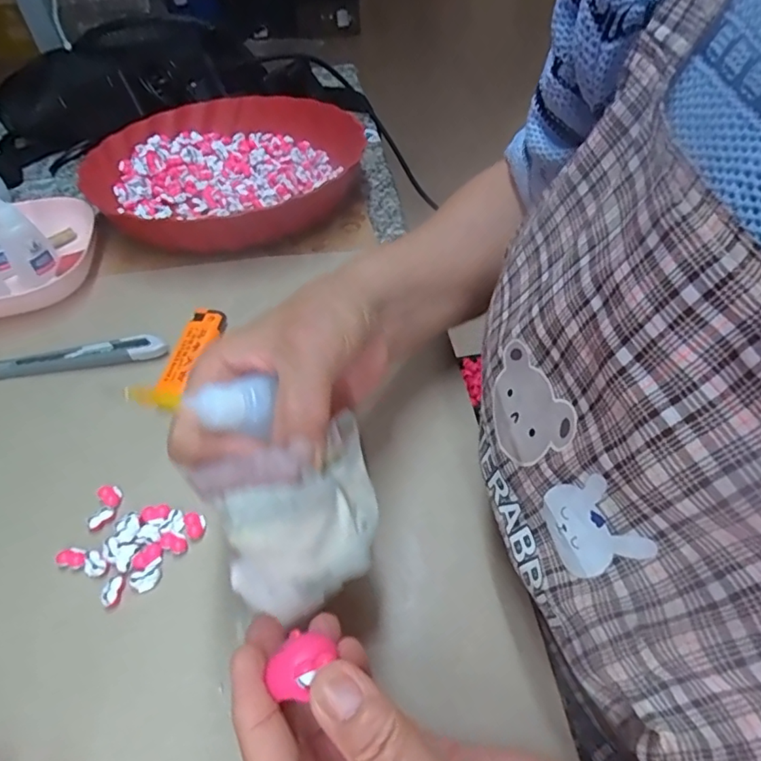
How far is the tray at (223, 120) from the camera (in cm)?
48.4
